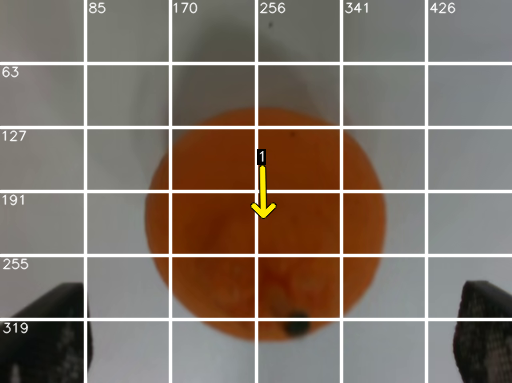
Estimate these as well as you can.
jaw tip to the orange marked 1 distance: 3cm
